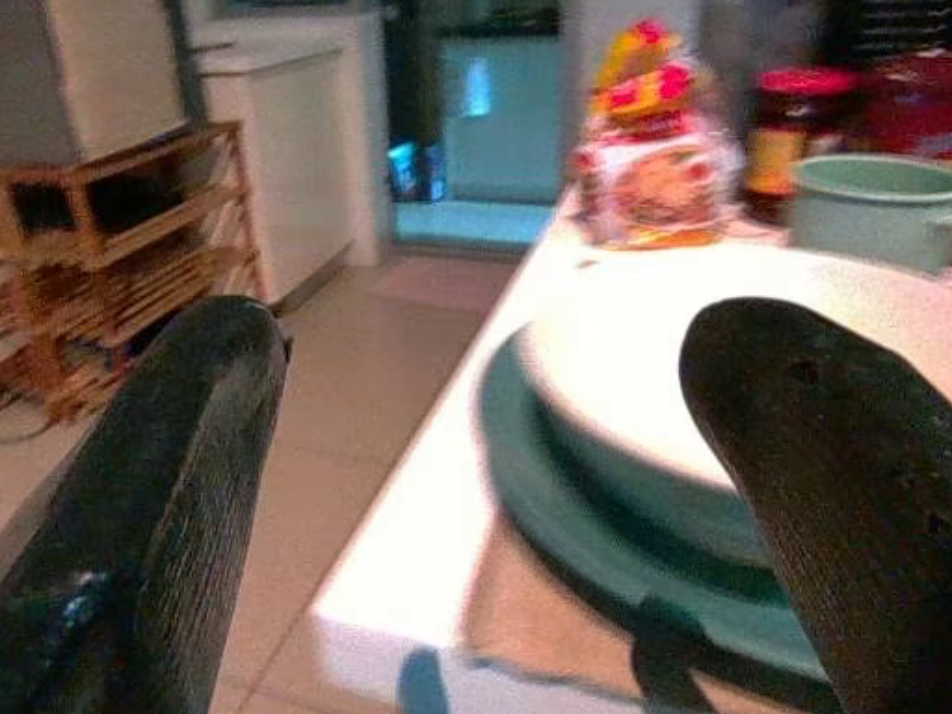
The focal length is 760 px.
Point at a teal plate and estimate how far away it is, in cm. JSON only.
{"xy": [623, 558], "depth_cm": 22.6}
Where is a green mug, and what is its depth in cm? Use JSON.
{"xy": [880, 207], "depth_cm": 35.7}
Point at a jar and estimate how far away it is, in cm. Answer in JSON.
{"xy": [806, 114], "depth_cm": 50.9}
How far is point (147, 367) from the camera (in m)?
0.079
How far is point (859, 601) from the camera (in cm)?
7.1
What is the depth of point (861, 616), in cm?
7.1
